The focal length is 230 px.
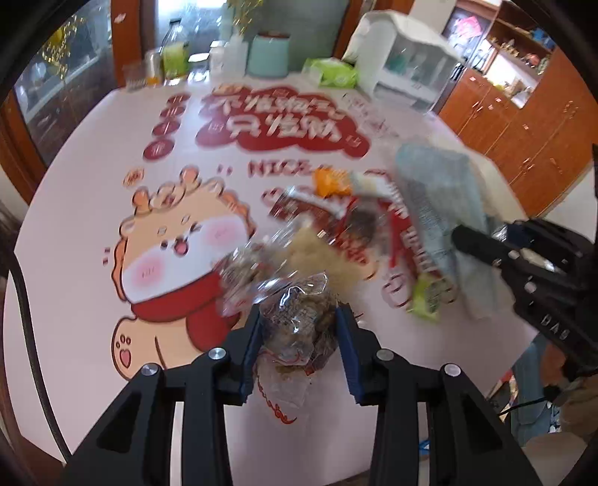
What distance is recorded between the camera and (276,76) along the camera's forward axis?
46.5 cm

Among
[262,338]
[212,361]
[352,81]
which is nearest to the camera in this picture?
[212,361]

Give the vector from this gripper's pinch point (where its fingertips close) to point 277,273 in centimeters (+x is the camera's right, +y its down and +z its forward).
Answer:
(-1.7, -1.7, 6.8)

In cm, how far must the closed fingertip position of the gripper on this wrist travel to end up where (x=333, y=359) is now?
10.4

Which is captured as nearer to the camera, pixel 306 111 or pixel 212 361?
pixel 212 361

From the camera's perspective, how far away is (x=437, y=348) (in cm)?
22.4

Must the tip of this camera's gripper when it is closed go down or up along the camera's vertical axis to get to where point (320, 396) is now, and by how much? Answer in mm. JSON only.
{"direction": "down", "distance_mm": 98}

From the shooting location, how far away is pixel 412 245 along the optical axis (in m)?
0.286

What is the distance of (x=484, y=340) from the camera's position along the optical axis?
239 millimetres

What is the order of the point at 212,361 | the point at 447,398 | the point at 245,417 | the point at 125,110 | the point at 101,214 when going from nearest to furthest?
1. the point at 447,398
2. the point at 212,361
3. the point at 245,417
4. the point at 101,214
5. the point at 125,110

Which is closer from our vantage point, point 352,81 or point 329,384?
point 329,384

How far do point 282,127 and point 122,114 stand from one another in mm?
370

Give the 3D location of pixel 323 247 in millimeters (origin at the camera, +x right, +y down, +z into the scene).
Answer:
(26, -6, 226)

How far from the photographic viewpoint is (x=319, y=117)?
0.399 m

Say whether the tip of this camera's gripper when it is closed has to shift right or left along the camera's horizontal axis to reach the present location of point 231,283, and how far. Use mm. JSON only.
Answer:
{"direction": "left", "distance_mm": 56}

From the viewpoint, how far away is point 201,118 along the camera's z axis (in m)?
0.337

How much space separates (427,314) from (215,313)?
22.4cm

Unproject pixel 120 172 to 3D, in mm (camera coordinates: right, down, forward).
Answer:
(-266, -122, 253)

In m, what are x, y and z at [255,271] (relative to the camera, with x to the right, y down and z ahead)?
(-0.036, 0.016, 0.193)

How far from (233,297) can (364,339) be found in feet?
0.420

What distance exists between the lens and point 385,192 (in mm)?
300

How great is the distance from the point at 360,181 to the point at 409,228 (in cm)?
9.7

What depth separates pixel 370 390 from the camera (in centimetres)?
6.3

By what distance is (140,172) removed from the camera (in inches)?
10.22

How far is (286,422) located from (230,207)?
23.6 centimetres

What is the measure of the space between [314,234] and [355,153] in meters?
0.216

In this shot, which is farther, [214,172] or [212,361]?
[214,172]
